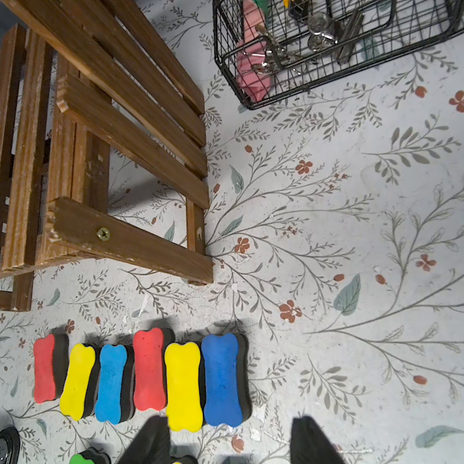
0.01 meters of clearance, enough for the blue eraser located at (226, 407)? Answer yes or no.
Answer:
No.
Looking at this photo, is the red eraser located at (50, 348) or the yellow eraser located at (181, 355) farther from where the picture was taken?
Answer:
red eraser
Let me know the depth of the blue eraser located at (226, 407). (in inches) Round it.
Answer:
10
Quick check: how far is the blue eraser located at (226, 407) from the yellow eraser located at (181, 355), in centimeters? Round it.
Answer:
6
